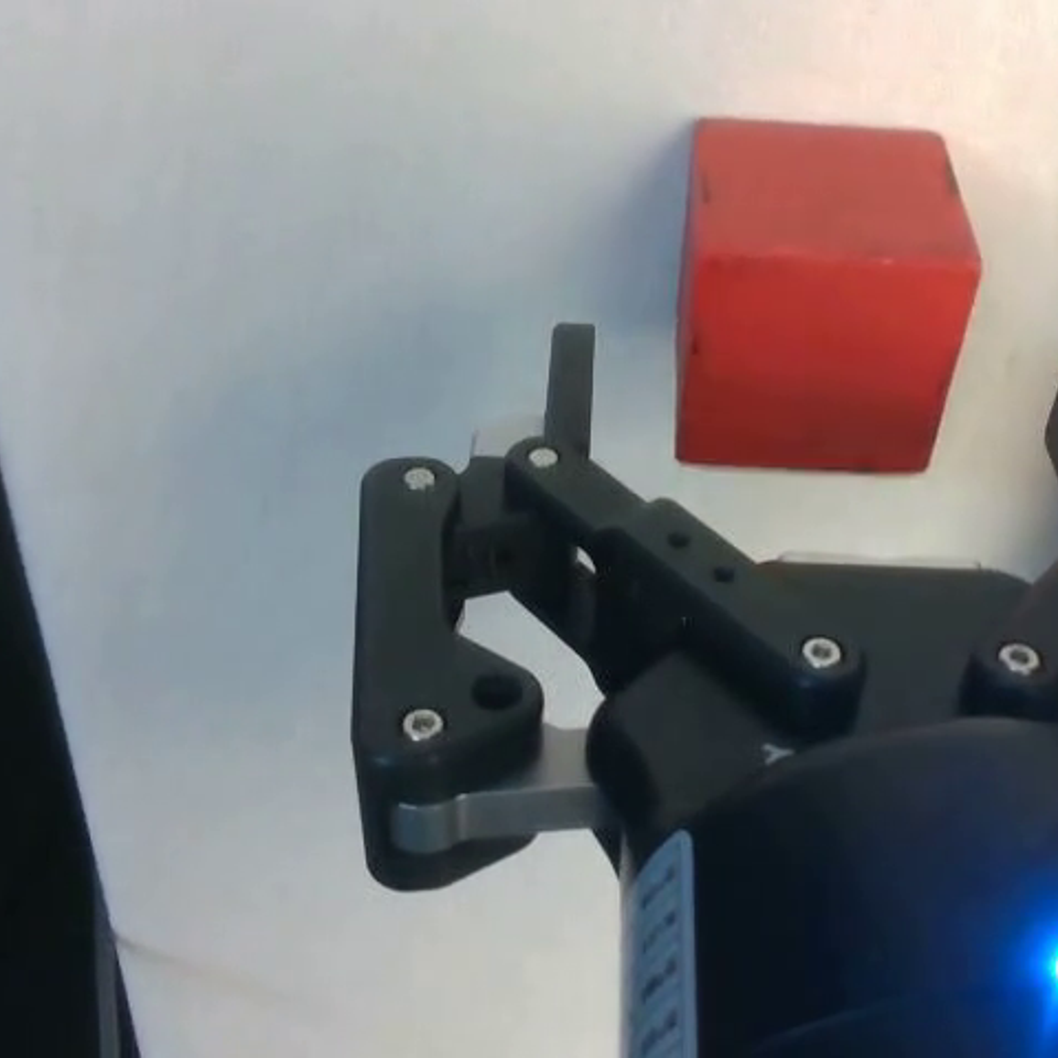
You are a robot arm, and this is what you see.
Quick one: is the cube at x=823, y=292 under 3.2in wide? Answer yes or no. yes
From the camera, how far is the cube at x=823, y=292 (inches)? 9.1in
